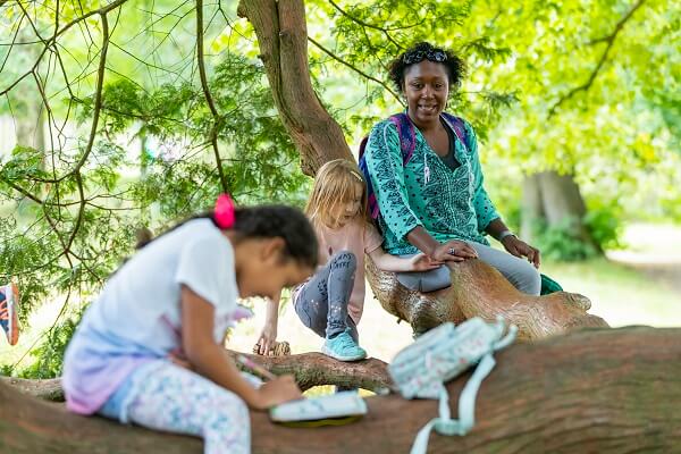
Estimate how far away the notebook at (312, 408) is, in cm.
251.2
